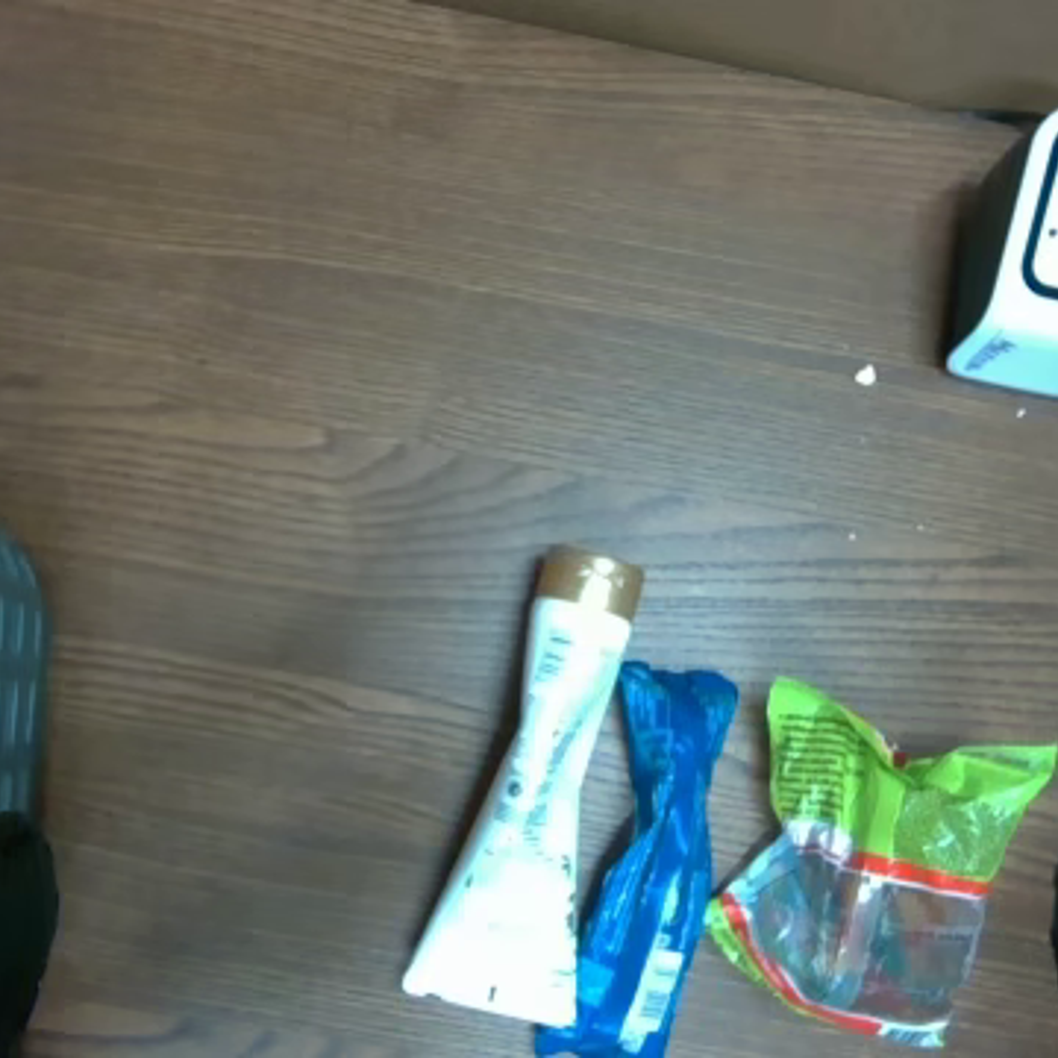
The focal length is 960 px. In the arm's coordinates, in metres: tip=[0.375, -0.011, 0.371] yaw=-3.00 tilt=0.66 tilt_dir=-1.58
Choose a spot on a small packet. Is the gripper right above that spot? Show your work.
Small packet: at (844, 921)
Going straight down, the gripper lands at: (446, 747)
Offset right in the picture ≈ 0.175 m
Offset up in the picture ≈ -0.073 m
Picture right, in the arm's axes = (cos(yaw), sin(yaw)) = (cos(-3.00), sin(-3.00)) = (-0.990, -0.141)
Picture up, in the arm's axes = (-sin(yaw), cos(yaw)) = (0.141, -0.990)
Move = offset right × picture right + offset up × picture up = 0.175 × (-0.990, -0.141) + (-0.073) × (0.141, -0.990) = (-0.184, 0.048) m
Target = tip + move = (0.375, -0.011) + (-0.184, 0.048) = (0.191, 0.037) m
Distance to move = √((-0.184)² + 0.048²) = 0.190 m
Lined up (within 0.02 m)? 0.190 ≥ 0.02, so no
